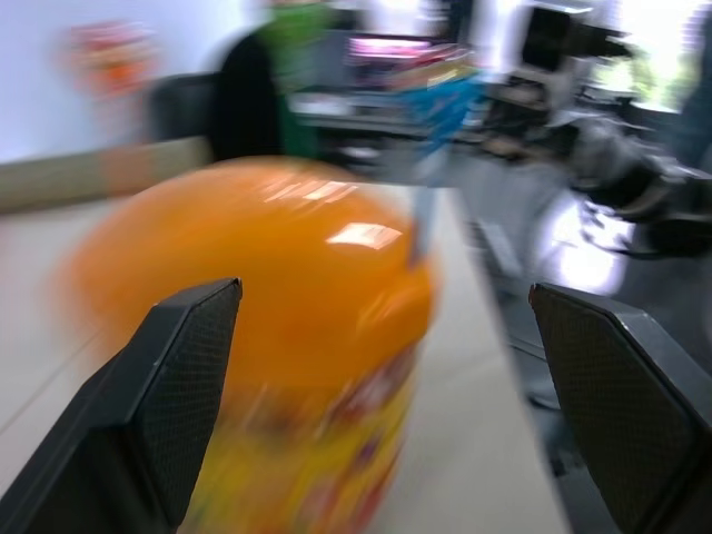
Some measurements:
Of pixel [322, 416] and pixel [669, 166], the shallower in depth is pixel [322, 416].
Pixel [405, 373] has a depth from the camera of 6.7 inches.
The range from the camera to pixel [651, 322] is 2.9 inches.
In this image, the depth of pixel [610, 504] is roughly 2.8 inches.
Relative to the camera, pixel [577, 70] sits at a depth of 13.6 inches.
